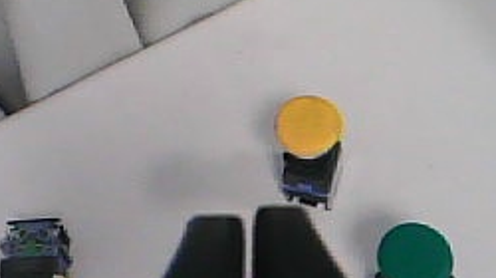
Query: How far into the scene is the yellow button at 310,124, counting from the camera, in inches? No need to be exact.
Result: 21 in.
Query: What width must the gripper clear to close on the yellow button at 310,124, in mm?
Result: 37 mm.
